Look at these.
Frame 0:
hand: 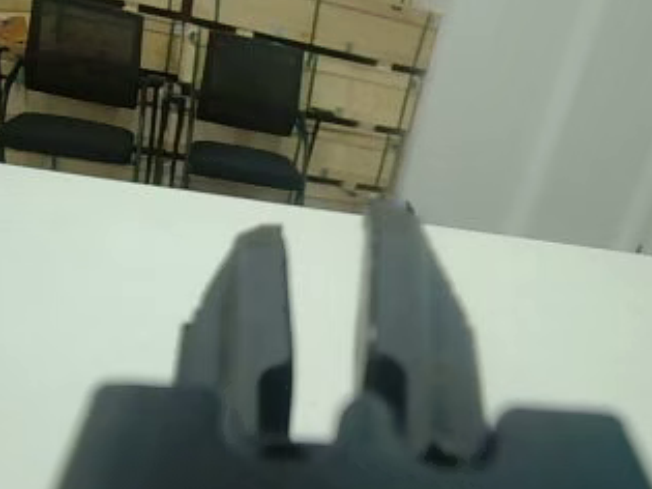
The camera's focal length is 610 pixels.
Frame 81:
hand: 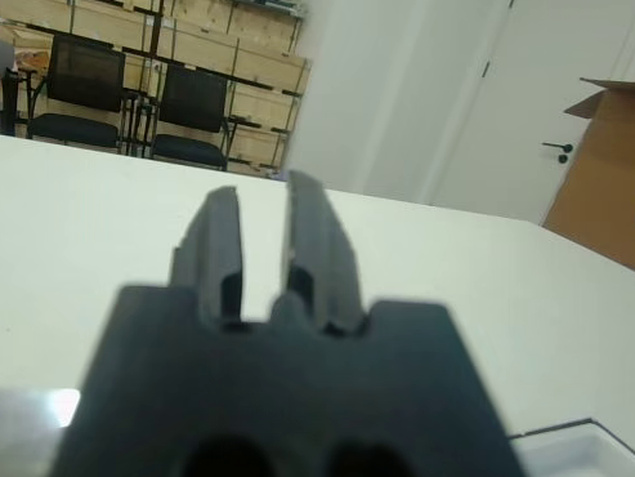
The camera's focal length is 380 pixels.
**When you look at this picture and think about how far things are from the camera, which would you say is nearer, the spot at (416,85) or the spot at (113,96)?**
the spot at (113,96)

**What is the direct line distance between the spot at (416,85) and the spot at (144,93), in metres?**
1.9 m

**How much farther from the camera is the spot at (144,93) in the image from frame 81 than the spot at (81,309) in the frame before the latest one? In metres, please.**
1.9 m

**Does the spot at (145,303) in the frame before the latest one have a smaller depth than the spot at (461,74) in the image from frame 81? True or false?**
true

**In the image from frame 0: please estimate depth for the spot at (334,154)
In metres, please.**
2.7 m

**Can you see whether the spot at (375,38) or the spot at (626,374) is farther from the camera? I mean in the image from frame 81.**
the spot at (375,38)

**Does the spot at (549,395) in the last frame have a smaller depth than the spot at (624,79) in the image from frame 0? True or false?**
true

